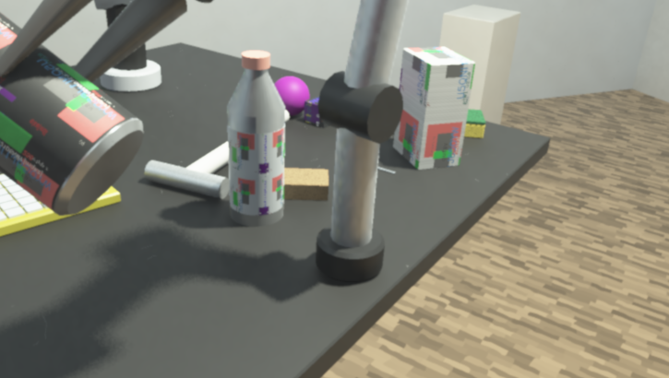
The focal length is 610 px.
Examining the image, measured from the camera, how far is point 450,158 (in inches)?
34.94

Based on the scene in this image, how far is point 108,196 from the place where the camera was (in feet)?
2.41

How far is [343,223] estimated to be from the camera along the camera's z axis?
0.61 metres

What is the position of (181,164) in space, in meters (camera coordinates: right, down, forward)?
(-0.213, -0.034, 0.853)

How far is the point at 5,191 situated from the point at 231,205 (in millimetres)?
265

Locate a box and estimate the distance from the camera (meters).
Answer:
(433, 106), 0.837 meters

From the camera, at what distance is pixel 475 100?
2.80 metres

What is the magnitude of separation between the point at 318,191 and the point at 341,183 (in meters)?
0.18

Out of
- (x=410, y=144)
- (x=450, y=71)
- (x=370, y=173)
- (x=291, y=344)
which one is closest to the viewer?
(x=291, y=344)

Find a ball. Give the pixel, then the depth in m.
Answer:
[292, 94], 1.008 m

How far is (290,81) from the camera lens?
101.4 centimetres

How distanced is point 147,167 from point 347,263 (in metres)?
0.33

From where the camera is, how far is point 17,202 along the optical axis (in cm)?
70.8

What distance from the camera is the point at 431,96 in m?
0.83

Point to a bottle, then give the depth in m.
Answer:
(256,145), 0.666 m

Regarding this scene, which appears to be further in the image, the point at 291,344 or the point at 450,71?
the point at 450,71

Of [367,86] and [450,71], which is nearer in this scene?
[367,86]

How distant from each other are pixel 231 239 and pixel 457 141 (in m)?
0.37

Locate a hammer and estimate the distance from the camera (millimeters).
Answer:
(196, 173), 770 millimeters

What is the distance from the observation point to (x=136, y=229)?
69.5 cm

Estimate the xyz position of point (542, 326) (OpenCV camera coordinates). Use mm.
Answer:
(684, 455, 1992)
